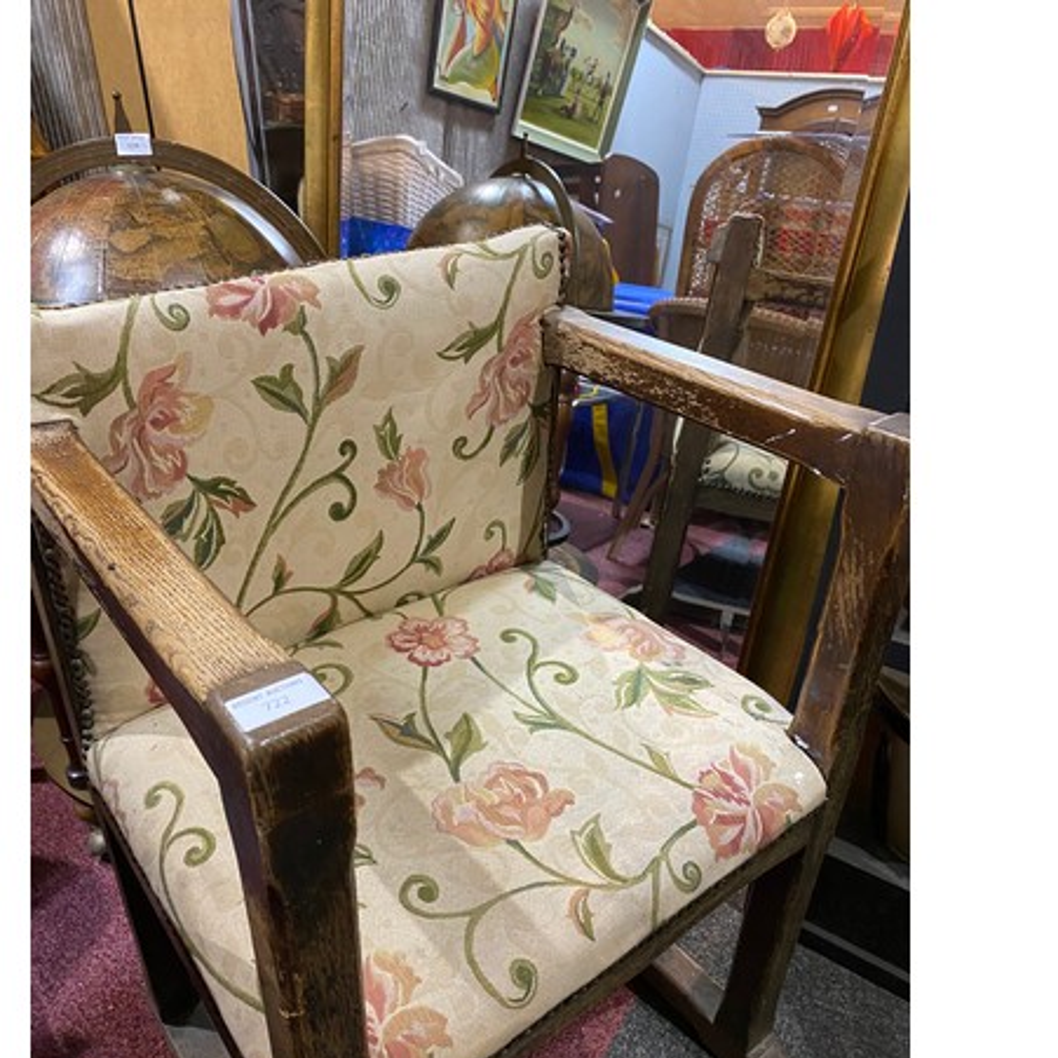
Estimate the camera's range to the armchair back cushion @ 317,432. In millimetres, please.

approximately 1044 millimetres

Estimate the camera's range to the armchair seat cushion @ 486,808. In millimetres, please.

approximately 956 millimetres

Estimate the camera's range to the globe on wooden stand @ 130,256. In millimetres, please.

approximately 1345 millimetres

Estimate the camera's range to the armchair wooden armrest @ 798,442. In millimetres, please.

approximately 998 millimetres

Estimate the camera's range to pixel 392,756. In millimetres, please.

approximately 996 millimetres

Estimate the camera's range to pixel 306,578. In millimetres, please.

approximately 1093 millimetres

